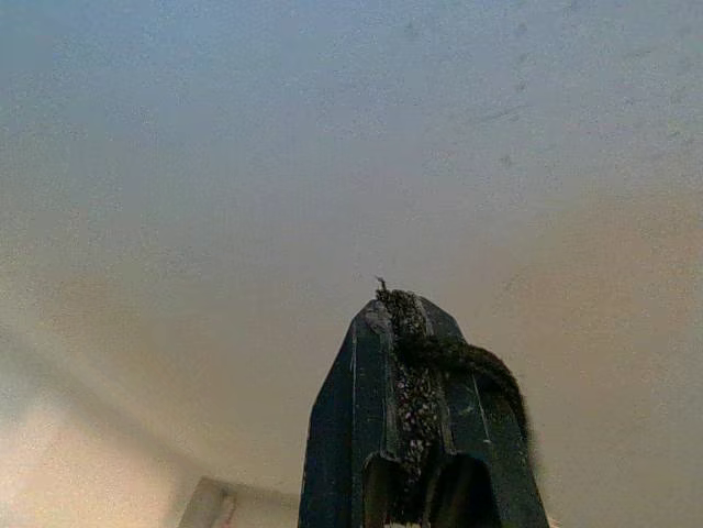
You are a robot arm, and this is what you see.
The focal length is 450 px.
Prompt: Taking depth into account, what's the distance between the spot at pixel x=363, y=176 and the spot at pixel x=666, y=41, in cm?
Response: 14.4 cm

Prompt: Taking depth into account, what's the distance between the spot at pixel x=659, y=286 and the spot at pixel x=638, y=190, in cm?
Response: 6.8 cm

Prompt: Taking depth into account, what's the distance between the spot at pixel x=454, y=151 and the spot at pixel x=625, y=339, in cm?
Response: 17.1 cm

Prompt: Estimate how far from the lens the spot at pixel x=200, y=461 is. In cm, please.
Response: 79.4 cm

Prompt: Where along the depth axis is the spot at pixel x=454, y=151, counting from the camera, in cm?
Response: 22.3 cm

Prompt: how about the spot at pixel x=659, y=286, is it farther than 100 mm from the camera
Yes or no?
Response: Yes

